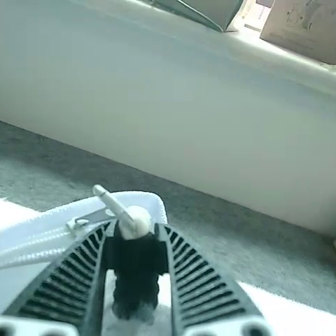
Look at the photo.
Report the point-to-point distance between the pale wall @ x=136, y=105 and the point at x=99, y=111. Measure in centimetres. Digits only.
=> 6.9
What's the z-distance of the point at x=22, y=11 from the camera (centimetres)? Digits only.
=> 47.6
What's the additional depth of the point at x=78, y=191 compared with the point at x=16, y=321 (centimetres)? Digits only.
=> 40.7
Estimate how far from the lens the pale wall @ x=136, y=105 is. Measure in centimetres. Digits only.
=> 51.8
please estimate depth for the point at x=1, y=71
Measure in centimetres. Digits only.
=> 53.3
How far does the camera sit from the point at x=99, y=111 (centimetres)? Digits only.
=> 53.6
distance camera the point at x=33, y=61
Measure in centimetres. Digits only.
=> 51.3
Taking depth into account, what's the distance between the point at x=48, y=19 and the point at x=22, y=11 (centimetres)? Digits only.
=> 4.2
